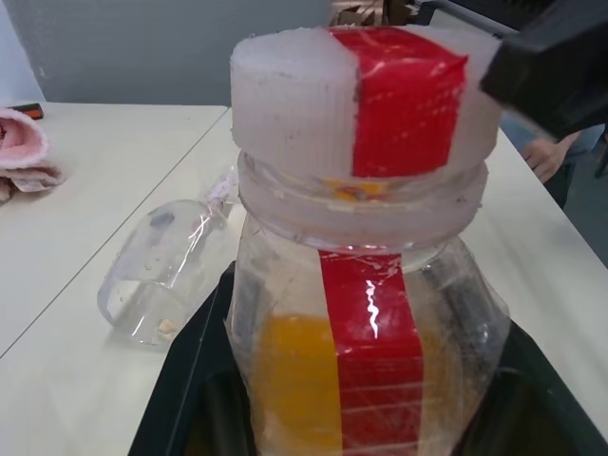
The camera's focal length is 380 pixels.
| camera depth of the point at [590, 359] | 21.9 centimetres. |
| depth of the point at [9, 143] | 37.7 centimetres. |
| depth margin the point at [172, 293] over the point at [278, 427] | 19.1 centimetres. |
